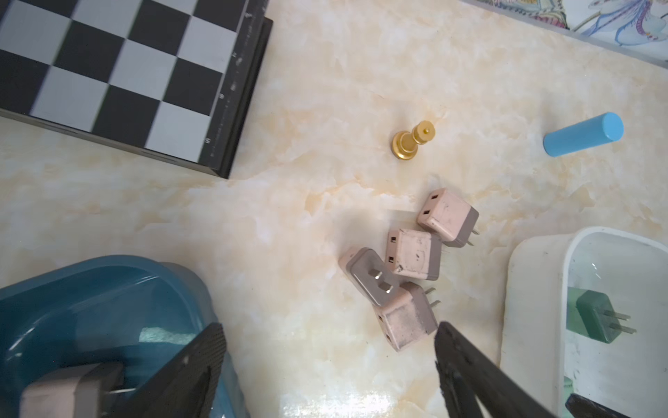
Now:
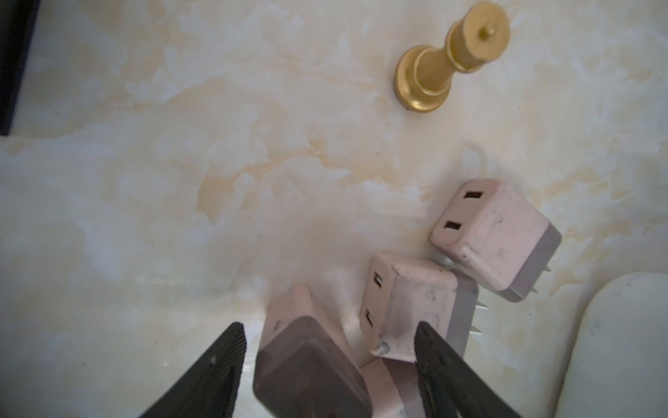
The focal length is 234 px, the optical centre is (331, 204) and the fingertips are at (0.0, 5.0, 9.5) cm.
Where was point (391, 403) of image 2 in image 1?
[406, 296]
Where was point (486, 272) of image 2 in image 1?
[444, 231]
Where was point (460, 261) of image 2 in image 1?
[431, 228]
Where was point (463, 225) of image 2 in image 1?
[431, 210]
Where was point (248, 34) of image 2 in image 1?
[325, 130]
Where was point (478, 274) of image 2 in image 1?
[440, 232]
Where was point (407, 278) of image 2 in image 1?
[407, 233]
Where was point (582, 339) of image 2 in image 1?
[509, 276]
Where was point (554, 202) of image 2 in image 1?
[480, 202]
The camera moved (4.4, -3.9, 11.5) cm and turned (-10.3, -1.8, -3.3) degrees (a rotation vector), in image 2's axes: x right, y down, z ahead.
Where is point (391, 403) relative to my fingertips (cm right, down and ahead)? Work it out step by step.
In image 1: (406, 296)
Lens distortion: small
With the camera's turn undone = (406, 296) rotated by (10.3, 1.8, 3.3) degrees = (406, 255)
Parallax in y = 255 - 403 = -148 px
Pixels from centre = 255 - 204 = 51 px
Depth = (focal length · move down - pixels from centre · move ahead) / parallax = (234 · (-3.9) - 51 · 11.5) / (-148) = (-912.6 - 586.5) / (-148) = -1499.1 / (-148) = 10.1 cm
Right of the camera ≈ 2.6 cm
Down from the camera ≈ 8.1 cm
From the fingertips = (right, down, depth) - fingertips = (2.6, 8.1, 10.1) - (0.0, 5.0, 9.5) = (2.6, 3.1, 0.6) cm
Between the fingers? no
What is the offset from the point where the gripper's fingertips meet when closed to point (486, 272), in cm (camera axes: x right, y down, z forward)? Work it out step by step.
In image 1: (444, 231)
Lens distortion: small
With the camera's turn undone = (444, 231) rotated by (10.3, 1.8, 3.3) degrees = (452, 196)
Parallax in y = 196 - 272 = -76 px
Pixels from centre = 196 - 204 = -8 px
Depth = (focal length · move down - pixels from centre · move ahead) / parallax = (234 · (-3.9) - (-8) · 11.5) / (-76) = (-912.6 - (-92)) / (-76) = -820.6 / (-76) = 10.8 cm
Right of the camera ≈ 7.2 cm
Down from the camera ≈ 2.9 cm
From the fingertips = (right, down, depth) - fingertips = (7.2, 2.9, 10.8) - (0.0, 5.0, 9.5) = (7.2, -2.1, 1.3) cm
Between the fingers? no
